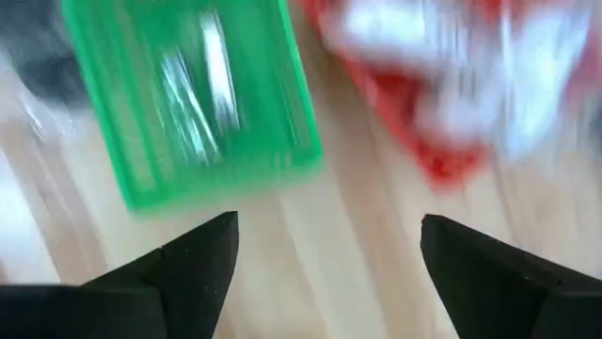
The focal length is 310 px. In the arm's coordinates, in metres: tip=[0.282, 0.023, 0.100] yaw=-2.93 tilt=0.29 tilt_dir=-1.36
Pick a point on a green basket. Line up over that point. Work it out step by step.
Green basket: at (126, 31)
Going straight down, the gripper lands at: (315, 184)
Offset right in the image ~ -0.124 m
Offset up in the image ~ 0.101 m
Image right, in the arm's axes = (cos(yaw), sin(yaw)) = (cos(-2.93), sin(-2.93)) = (-0.978, -0.210)
Image up, in the arm's axes = (-sin(yaw), cos(yaw)) = (0.210, -0.978)
Move = offset right * image right + offset up * image up = -0.124 * (-0.978, -0.210) + 0.101 * (0.210, -0.978) = (0.142, -0.073) m
Goal = tip + move = (0.282, 0.023) + (0.142, -0.073) = (0.424, -0.050) m
Distance to move = sqrt(0.142**2 + (-0.073)**2) = 0.160 m
Lined up to begin with (within 0.02 m)? 0.160 >= 0.02, so no
